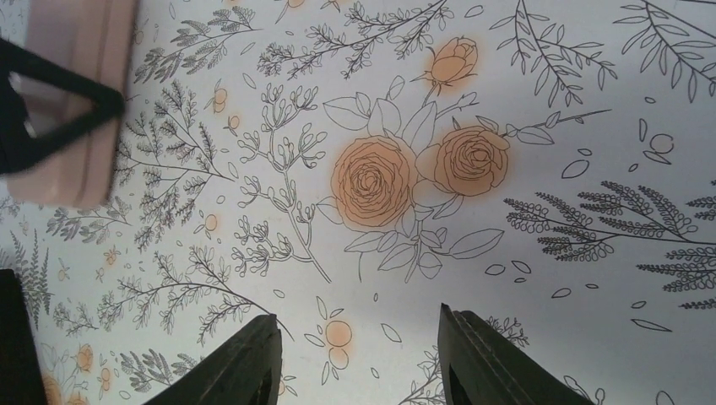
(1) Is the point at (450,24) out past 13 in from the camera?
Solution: No
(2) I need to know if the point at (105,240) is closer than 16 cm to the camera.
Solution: No
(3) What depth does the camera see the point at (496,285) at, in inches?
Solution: 5.0 in
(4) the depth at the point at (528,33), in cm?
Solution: 12.8 cm
